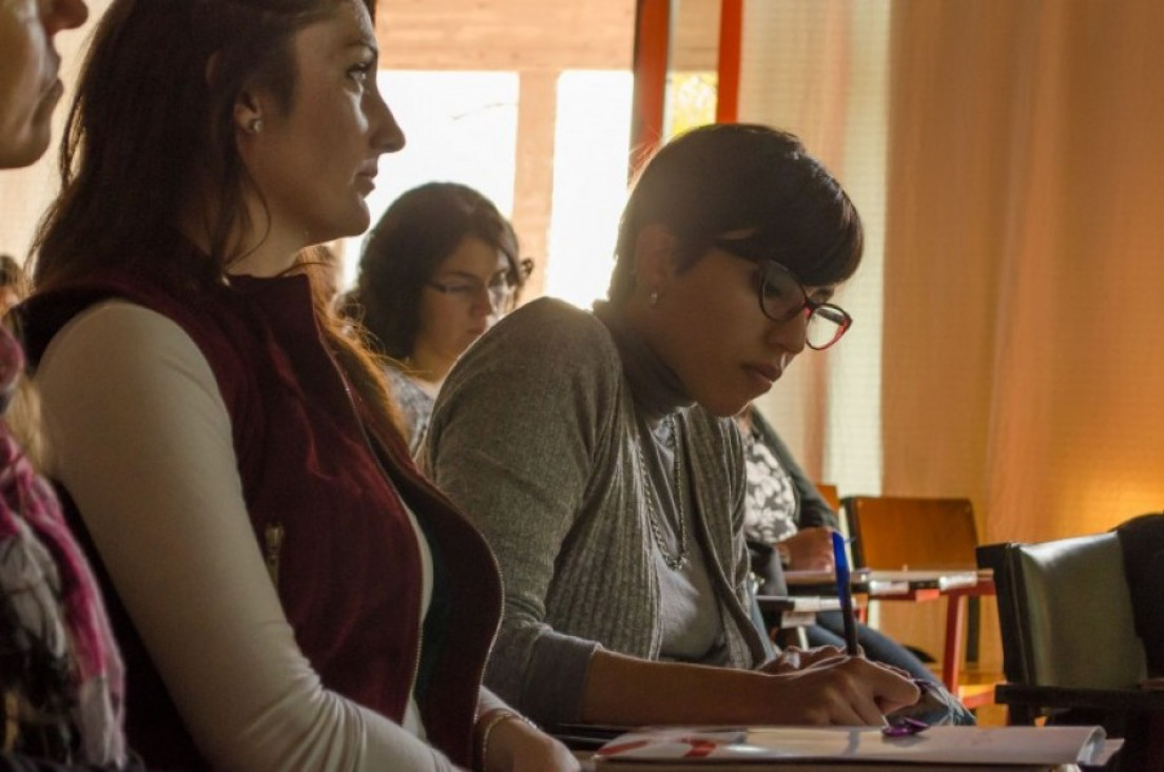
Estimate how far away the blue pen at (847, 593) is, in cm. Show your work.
Edges: (837, 530), (852, 656)
Real size across the view ≈ 12.5 cm
Size in the image = √((852 - 837)² + (656 - 530)²) = 127 px
Focal length ≈ 2870 px
Distance from the camera = focal length × real size / size in the image = 2870 × 12.5 / 127 = 282.5 cm
